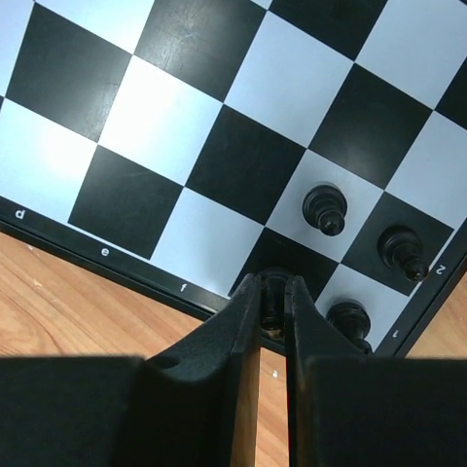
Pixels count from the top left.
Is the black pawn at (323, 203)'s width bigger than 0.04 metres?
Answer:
No.
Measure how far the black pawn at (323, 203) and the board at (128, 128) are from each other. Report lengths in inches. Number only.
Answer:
2.7
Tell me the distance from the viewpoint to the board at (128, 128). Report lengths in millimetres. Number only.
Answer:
139
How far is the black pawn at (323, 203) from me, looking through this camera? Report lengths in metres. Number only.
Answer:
0.143
